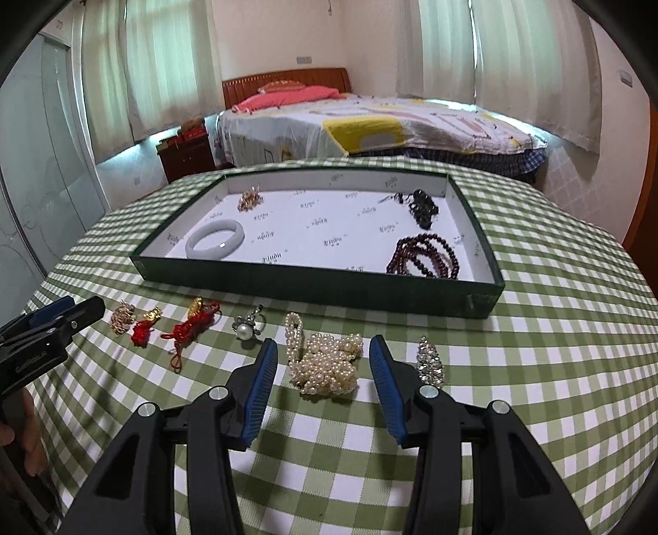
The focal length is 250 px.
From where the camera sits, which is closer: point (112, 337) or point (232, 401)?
point (232, 401)

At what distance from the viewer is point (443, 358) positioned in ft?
0.459

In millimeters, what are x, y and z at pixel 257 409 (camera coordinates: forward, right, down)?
(78, -22, 44)

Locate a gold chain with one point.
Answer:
(121, 317)

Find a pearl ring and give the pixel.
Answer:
(246, 326)

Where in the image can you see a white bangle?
(214, 244)

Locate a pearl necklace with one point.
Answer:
(324,364)

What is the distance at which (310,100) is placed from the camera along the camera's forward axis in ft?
5.562

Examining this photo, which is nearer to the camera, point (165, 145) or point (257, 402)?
point (257, 402)

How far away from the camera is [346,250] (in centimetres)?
22.6

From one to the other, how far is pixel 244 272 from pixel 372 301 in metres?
0.092

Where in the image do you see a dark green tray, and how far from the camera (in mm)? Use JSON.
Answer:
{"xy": [312, 294], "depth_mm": 178}

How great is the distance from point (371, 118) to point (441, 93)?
1.418 m

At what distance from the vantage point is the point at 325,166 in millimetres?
312

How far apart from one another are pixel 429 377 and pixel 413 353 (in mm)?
22

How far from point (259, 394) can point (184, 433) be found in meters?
0.032

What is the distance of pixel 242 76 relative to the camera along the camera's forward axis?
5.636 feet

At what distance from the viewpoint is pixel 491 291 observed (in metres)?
0.136

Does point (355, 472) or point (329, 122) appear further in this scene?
point (329, 122)

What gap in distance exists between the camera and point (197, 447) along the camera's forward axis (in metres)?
0.051

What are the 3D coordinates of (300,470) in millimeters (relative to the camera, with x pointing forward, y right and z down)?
(101, -11, 94)

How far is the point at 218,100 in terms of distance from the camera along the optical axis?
1703mm
